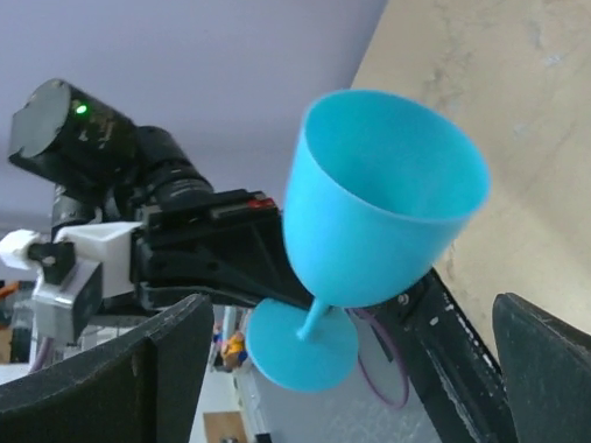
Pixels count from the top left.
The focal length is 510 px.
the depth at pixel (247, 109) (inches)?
about 31.5 in
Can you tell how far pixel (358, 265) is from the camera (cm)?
about 21.3 cm
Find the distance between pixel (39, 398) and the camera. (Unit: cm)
about 7.6 cm
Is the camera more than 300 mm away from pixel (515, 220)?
yes
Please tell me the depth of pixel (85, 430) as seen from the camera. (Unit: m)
about 0.081 m
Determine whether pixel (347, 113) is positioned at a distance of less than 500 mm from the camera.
yes
